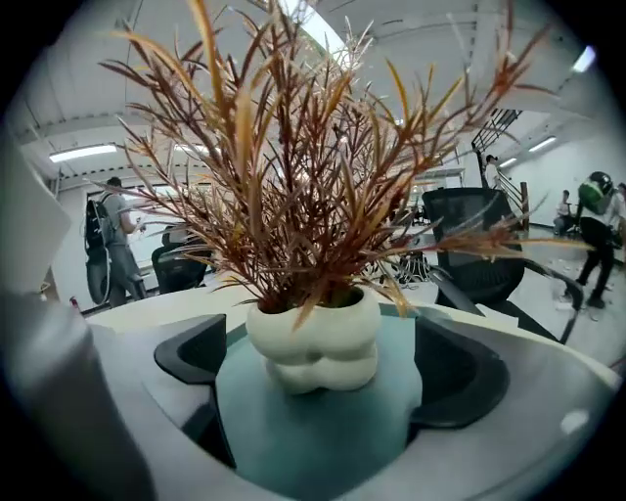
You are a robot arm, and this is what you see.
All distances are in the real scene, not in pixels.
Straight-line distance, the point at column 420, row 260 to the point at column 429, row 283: 1.0 ft.
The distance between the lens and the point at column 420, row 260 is 5.1 ft.
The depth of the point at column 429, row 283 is 4.9 ft.
